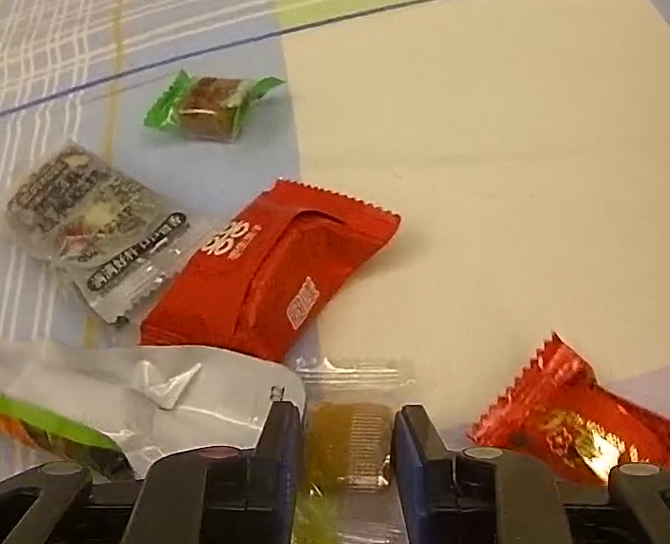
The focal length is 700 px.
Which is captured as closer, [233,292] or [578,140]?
[233,292]

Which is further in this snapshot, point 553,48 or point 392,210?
point 553,48

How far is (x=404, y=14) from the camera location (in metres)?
0.267

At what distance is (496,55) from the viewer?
24.5 centimetres

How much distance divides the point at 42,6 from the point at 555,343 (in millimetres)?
303

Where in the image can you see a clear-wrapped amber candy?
(347,442)

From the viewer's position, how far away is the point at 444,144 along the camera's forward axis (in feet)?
0.743

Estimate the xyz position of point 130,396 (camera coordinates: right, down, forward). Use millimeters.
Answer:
(-45, 27, 151)

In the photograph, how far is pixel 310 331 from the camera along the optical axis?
0.647 ft

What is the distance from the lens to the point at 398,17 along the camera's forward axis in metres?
0.267

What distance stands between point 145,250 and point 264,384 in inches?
2.77

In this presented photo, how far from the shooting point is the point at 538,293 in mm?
190

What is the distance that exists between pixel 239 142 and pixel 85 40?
11.6 cm

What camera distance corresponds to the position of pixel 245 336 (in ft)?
0.580

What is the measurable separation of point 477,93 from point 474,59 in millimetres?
18

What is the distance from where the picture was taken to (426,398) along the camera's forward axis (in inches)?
7.10

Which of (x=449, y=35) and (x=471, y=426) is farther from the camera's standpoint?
(x=449, y=35)

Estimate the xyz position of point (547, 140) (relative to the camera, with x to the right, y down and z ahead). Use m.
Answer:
(0.068, -0.042, 0.219)
